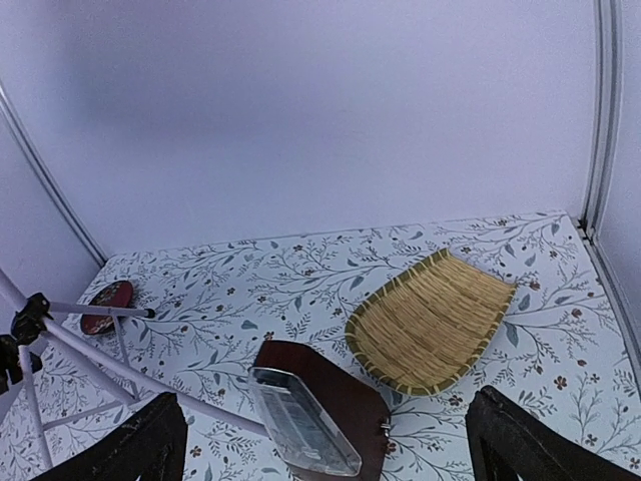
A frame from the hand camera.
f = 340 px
The distance of the surface at x=441, y=282 from the surface at x=136, y=431 is about 432mm.
The camera sees the surface at x=441, y=282 at a depth of 445mm.
The range from the camera to the surface at x=136, y=431 is 68mm.
The distance from the camera to the surface at x=504, y=341 is 367mm.
